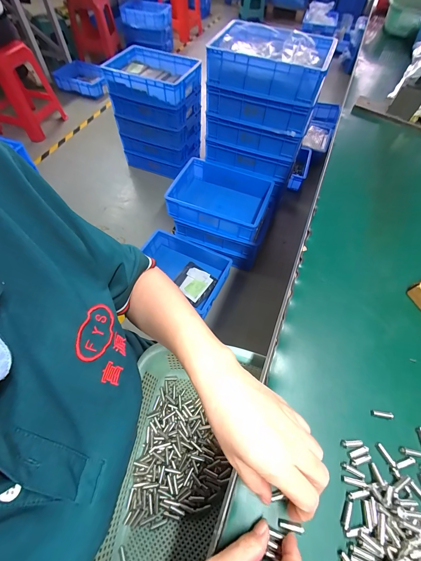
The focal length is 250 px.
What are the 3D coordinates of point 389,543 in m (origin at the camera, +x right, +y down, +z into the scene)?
(0.157, 0.231, 0.224)

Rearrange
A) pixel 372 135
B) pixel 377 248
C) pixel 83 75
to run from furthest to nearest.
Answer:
pixel 83 75, pixel 372 135, pixel 377 248

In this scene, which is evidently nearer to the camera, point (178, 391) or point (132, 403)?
point (132, 403)

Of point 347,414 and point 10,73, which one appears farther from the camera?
point 10,73

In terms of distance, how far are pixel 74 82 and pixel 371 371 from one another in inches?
102.18

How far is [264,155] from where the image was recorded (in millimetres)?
1058

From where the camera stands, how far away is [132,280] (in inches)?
12.23

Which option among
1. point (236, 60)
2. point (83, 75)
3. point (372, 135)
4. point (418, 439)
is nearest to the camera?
point (418, 439)

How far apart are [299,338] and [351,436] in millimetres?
111

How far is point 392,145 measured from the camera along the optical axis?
0.57 meters

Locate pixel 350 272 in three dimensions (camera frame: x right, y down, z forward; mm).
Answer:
(204, -11, 370)

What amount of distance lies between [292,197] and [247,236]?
717 millimetres

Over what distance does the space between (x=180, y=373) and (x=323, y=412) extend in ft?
0.74

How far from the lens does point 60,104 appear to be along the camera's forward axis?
177.6 centimetres

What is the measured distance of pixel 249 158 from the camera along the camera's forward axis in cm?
108.9

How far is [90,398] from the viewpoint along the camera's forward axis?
0.20m

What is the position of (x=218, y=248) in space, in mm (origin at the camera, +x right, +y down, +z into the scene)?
(38, -148, 1193)

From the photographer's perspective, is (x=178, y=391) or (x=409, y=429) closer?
(x=409, y=429)

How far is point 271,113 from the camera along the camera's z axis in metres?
0.94

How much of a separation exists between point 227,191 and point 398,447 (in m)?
1.16

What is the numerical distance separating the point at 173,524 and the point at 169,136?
1500 mm

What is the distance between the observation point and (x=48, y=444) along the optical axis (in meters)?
0.17

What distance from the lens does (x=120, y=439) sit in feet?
0.69
